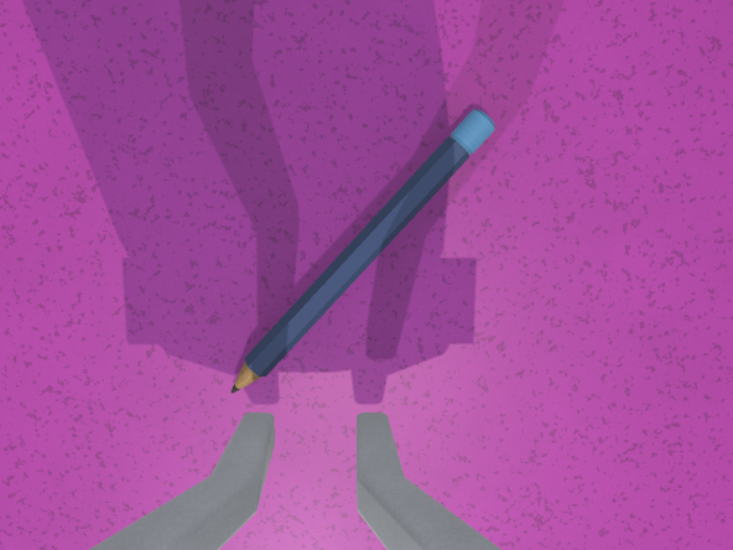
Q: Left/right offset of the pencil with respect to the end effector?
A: Right 1.3 cm.
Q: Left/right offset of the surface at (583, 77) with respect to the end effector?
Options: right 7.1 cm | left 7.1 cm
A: right 7.1 cm
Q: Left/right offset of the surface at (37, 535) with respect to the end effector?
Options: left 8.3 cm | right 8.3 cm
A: left 8.3 cm
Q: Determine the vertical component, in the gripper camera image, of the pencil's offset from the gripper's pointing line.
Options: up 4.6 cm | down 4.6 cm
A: up 4.6 cm
